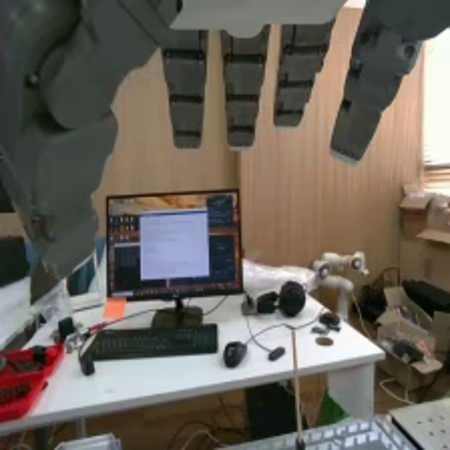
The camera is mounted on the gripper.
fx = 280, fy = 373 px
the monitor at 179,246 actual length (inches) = 20.7
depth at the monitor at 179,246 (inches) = 43.4
